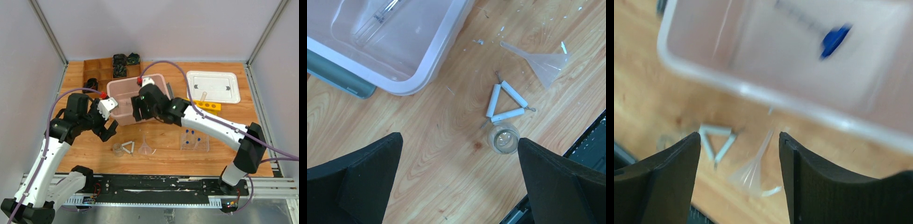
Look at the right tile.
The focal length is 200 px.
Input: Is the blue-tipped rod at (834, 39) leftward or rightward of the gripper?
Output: right
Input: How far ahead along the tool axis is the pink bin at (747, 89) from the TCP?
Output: 0.060m
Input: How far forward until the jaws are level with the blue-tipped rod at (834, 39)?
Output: 0.172m
